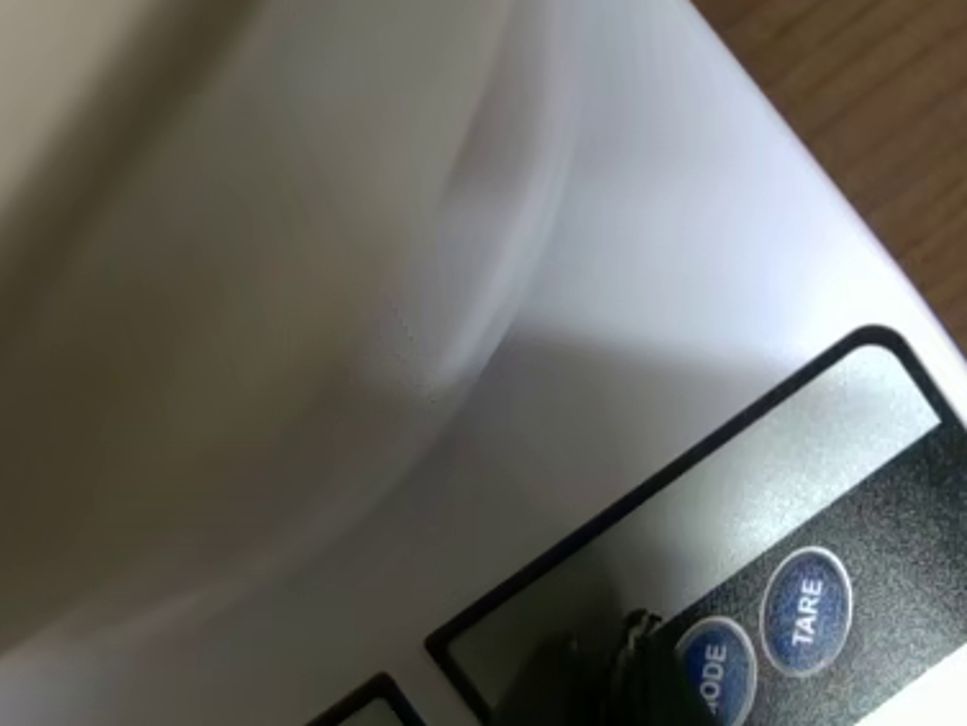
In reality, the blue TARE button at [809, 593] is 1.1 centimetres wide.
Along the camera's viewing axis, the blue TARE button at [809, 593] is 10.0 centimetres out.
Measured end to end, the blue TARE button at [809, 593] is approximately 1.5 centimetres.
